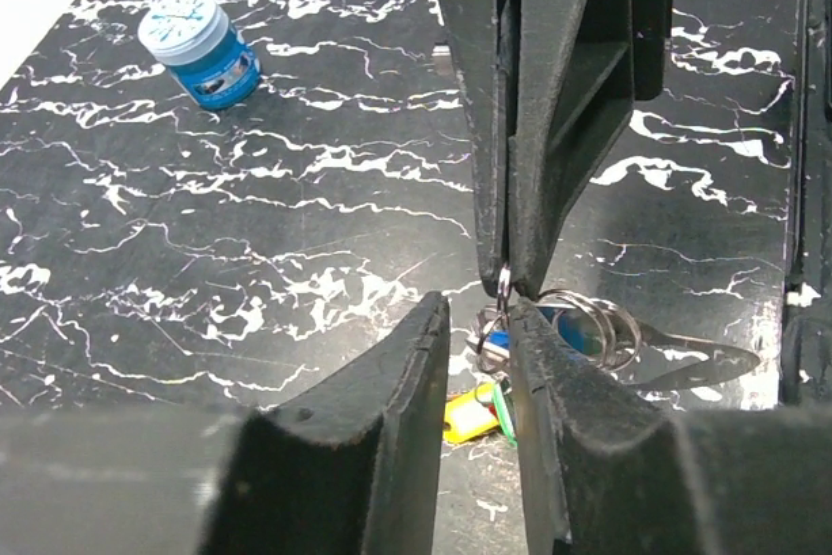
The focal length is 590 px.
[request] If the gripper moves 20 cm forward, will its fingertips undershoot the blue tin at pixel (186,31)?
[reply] yes
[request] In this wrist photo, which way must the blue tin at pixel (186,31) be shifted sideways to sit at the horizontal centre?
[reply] right
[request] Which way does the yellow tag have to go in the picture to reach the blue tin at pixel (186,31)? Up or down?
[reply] up
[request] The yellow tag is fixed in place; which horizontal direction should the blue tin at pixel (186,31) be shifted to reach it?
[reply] right
